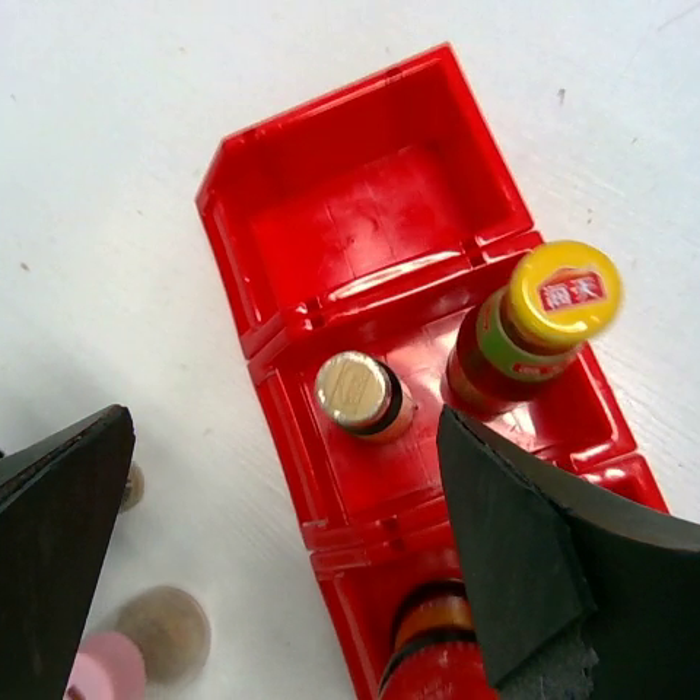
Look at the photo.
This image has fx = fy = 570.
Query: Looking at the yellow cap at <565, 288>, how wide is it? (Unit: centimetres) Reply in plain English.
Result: To fit around the yellow cap at <565, 288>, the fingers should spread 3.3 centimetres.
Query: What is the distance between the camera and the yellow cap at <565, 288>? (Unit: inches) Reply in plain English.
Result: The camera is separated from the yellow cap at <565, 288> by 6.9 inches.
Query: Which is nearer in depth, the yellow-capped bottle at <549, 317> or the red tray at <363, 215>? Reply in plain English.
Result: Of the yellow-capped bottle at <549, 317> and the red tray at <363, 215>, the shallower in depth is the yellow-capped bottle.
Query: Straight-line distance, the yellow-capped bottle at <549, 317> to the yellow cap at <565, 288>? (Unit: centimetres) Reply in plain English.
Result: Between the yellow-capped bottle at <549, 317> and the yellow cap at <565, 288>, the distance is 1.0 centimetres.
